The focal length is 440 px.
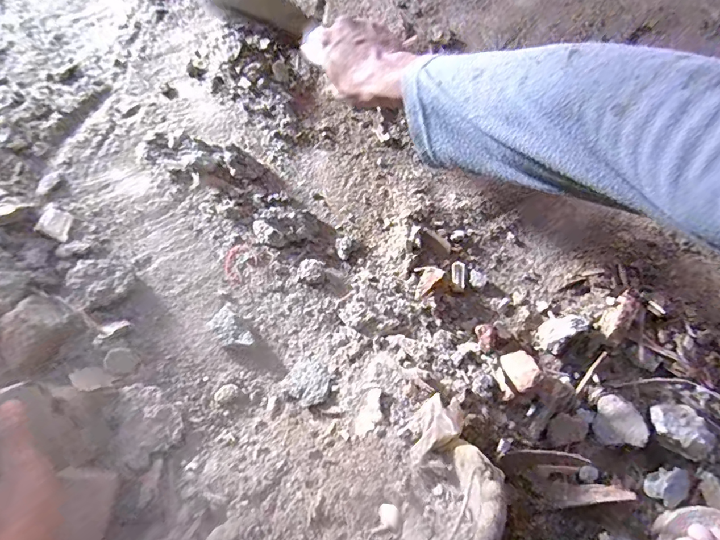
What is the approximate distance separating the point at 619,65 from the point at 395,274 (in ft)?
0.951

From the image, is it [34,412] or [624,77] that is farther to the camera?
[34,412]

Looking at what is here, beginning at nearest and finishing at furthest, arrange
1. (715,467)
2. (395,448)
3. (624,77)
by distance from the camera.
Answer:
(624,77), (395,448), (715,467)

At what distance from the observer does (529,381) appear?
0.424 meters

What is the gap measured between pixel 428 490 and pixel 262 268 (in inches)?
10.91

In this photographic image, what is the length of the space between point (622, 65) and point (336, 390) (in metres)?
0.341

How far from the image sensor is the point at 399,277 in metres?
0.487

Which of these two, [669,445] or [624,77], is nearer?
[624,77]

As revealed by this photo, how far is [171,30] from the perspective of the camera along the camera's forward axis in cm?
60.3

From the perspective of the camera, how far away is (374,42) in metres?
0.426

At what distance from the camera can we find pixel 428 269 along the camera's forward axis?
0.485 m

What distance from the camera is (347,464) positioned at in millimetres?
387

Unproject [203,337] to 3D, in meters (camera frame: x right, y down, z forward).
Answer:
(-0.171, 0.073, 0.477)

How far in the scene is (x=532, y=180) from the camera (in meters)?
0.344

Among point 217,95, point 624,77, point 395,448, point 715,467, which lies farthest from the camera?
point 217,95

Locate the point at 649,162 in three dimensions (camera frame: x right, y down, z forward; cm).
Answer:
(15.9, -5.9, 24.0)

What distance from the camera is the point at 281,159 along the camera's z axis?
0.544 meters

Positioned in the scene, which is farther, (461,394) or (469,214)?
(469,214)

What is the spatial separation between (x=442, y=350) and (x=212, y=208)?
30.5cm

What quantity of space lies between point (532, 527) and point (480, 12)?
2.094ft

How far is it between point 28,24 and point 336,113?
45.7 centimetres

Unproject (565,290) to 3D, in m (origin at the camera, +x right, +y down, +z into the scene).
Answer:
(0.232, 0.024, 0.495)

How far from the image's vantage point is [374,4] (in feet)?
2.026
